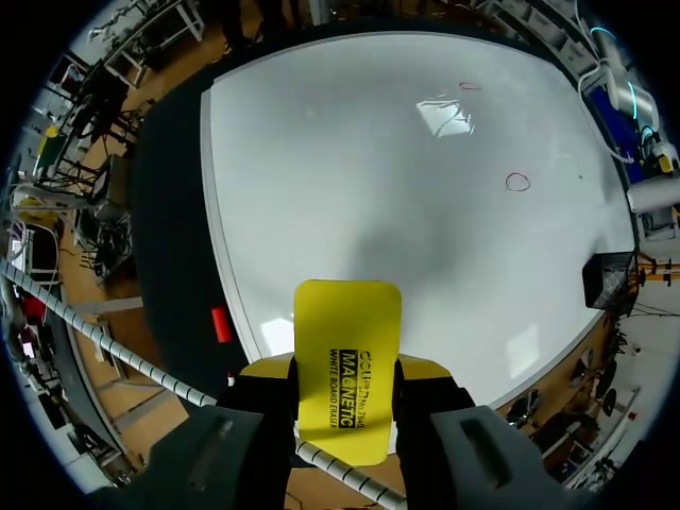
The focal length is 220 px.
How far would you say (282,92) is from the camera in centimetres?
22.0

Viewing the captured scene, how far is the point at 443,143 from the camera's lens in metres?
0.210

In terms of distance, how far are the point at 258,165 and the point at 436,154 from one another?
0.635 ft

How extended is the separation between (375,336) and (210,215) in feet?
0.728

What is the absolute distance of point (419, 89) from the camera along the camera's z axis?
0.214 metres

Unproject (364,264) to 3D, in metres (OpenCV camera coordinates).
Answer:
(0.018, 0.004, 0.208)

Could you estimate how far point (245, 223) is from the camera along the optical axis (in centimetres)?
21.4

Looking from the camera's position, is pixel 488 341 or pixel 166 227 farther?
pixel 166 227

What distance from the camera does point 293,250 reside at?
0.211m

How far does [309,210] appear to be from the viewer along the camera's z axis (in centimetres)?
21.2

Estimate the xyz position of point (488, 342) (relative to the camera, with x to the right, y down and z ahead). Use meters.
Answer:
(0.158, 0.092, 0.200)

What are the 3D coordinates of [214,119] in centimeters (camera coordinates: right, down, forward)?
(-18.1, -19.3, 22.3)

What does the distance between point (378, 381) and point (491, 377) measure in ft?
0.684

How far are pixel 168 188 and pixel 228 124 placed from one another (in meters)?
0.121

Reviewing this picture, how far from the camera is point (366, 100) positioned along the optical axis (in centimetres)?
21.5

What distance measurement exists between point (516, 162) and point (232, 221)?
353 mm

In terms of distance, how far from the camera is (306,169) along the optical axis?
0.214 m

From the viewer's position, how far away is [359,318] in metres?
0.095

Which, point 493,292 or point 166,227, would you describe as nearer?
point 493,292

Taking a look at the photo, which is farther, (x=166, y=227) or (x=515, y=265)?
(x=166, y=227)

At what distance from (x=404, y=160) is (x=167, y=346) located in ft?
1.243
